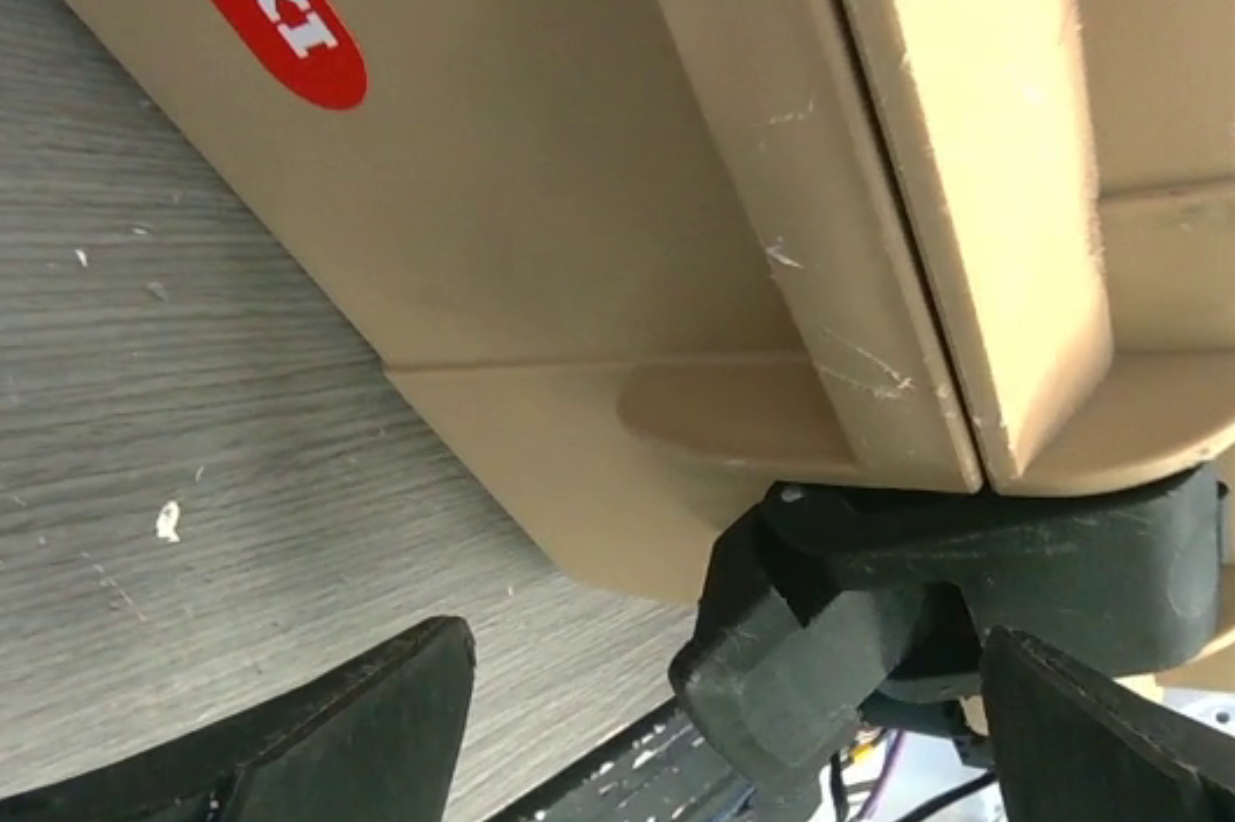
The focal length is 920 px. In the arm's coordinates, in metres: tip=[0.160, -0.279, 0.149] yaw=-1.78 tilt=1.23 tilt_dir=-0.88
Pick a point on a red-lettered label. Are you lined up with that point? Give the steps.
Red-lettered label: at (283, 19)
Spot straight below the gripper: (238, 591)
Error right in the image ≈ -0.031 m (as if seen from straight overhead; perspective puts the point's pixel right of the landing spot)
Error up in the image ≈ 0.103 m
Image right, in the arm's axes = (cos(yaw), sin(yaw)) = (cos(-1.78), sin(-1.78)) = (-0.208, -0.978)
Image up, in the arm's axes = (-sin(yaw), cos(yaw)) = (0.978, -0.208)
Move = error right × image right + error up × image up = -0.031 × (-0.208, -0.978) + 0.103 × (0.978, -0.208) = (0.107, 0.009) m
Target = tip + move = (0.160, -0.279) + (0.107, 0.009) = (0.267, -0.270) m
Length of the move = √(0.107² + 0.009²) = 0.107 m
Lined up (within 0.02 m)? 0.107 ≥ 0.02, so no
